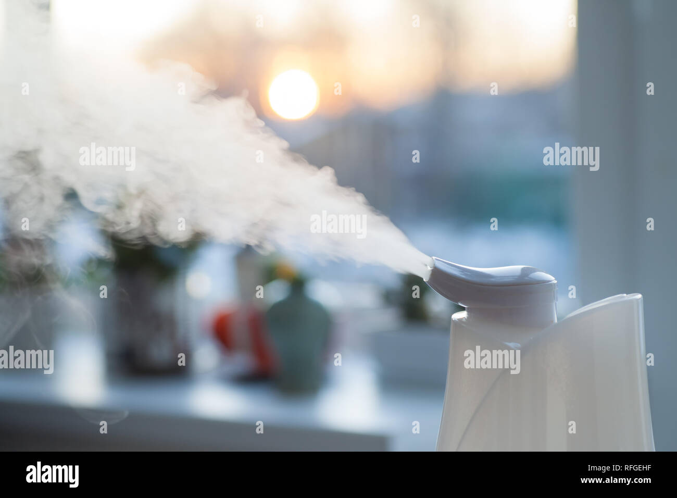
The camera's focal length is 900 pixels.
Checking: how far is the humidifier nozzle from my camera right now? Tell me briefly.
Approximately 806 mm.
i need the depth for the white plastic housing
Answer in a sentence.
I'd say 802 mm.
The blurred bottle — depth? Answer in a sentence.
That's 1364 mm.
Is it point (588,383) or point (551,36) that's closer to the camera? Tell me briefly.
Closer: point (588,383)
